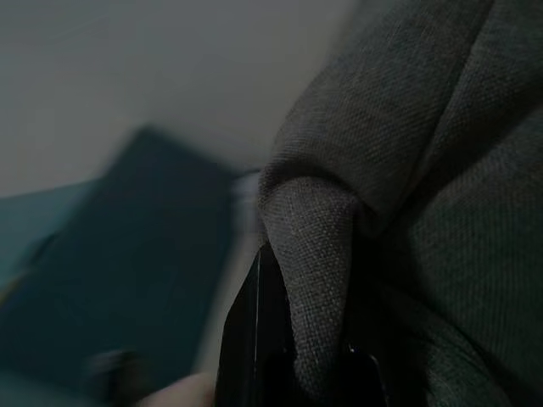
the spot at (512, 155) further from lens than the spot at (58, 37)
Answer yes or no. No.
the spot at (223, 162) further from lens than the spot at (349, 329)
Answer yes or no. Yes.
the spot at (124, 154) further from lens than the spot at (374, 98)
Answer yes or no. Yes.
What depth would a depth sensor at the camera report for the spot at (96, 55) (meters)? Maybe 0.830 meters.
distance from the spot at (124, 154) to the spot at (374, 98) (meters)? Around 0.893 meters.
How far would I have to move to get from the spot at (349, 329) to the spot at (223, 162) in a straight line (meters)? 0.849 meters
